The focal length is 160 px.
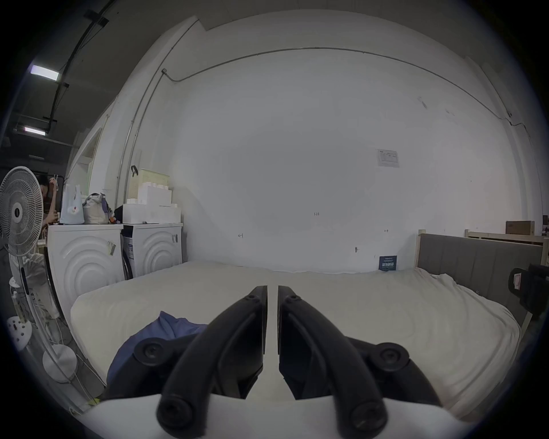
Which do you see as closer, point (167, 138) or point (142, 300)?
point (142, 300)

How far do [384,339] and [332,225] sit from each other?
0.954m

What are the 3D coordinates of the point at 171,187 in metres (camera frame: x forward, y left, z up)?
(1.571, 1.164, 0.375)

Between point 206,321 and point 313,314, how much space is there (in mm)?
602

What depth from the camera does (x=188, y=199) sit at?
151.4 cm

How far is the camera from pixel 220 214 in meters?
1.432

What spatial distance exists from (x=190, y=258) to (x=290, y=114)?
1.726 meters

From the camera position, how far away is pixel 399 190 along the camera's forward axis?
3.686ft

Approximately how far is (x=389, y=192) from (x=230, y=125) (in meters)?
1.628

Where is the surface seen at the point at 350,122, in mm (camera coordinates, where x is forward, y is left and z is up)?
(1205, -696, 892)

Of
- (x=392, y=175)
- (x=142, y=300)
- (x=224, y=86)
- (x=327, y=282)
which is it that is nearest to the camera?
(x=142, y=300)

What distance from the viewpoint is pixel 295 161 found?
1.305 meters

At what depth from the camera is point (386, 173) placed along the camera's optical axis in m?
1.148

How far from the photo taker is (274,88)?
53.02 inches

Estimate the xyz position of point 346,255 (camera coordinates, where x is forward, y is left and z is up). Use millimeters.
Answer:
(1208, -579, -284)

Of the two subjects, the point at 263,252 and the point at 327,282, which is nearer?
the point at 327,282

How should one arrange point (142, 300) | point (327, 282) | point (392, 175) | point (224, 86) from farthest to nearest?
point (224, 86), point (392, 175), point (327, 282), point (142, 300)

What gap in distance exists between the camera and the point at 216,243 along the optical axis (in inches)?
56.43

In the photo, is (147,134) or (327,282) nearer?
(327,282)

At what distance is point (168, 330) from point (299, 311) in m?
0.568

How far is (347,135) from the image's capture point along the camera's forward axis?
3.986 ft

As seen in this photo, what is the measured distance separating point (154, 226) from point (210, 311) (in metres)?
0.899

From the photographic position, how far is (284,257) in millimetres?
1303
